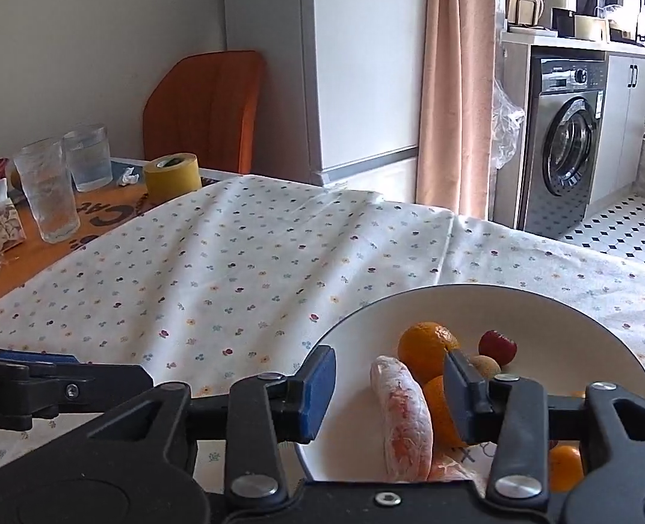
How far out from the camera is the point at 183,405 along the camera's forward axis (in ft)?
0.279

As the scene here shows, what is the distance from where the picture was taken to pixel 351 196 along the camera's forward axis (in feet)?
1.849

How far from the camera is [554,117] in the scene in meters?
1.502

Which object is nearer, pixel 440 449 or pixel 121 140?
pixel 440 449

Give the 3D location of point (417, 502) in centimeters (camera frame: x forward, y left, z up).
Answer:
(5.4, -1.2, -3.3)

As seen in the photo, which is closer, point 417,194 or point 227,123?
point 227,123

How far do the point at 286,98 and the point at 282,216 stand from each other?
2.238 ft

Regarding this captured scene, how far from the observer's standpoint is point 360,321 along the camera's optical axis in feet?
0.960

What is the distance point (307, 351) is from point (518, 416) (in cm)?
25.1

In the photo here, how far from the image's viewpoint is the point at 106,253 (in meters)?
0.469

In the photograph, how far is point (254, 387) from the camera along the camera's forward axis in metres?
0.093

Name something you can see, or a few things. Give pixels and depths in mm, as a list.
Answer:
- bench [253,286]: 403 mm
- bowl [584,326]: 257 mm

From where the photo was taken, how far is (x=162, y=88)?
1.283m

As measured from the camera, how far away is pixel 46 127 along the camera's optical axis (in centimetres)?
113.5

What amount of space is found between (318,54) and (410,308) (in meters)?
0.836

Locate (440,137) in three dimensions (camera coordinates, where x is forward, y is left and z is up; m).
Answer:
(1.213, -0.331, 0.356)

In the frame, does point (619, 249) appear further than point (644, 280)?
Yes

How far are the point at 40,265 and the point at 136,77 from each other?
38.95 inches
